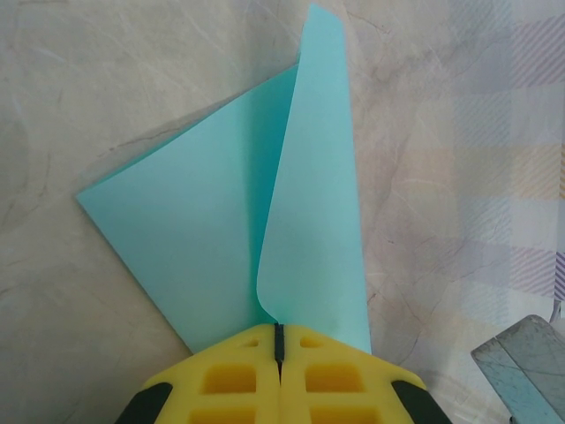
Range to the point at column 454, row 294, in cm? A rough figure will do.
20 centimeters.
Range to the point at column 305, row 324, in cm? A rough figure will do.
10 centimeters.
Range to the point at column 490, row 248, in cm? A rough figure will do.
25 centimeters.
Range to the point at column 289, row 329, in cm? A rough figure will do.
8 centimeters.
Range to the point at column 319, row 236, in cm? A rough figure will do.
10 centimeters.
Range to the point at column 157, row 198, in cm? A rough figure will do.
7 centimeters.
